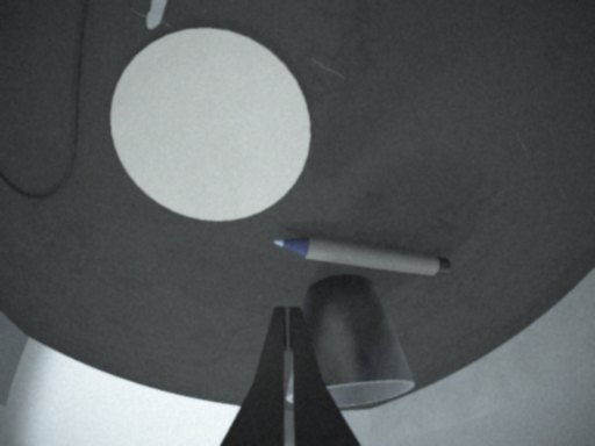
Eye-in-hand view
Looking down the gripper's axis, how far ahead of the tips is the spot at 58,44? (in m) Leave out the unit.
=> 0.047
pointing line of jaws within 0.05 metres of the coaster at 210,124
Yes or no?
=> no
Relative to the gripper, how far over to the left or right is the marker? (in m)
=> 0.047 right
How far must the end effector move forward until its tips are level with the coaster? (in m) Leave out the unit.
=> 0.041
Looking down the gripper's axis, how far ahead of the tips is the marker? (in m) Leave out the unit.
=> 0.033
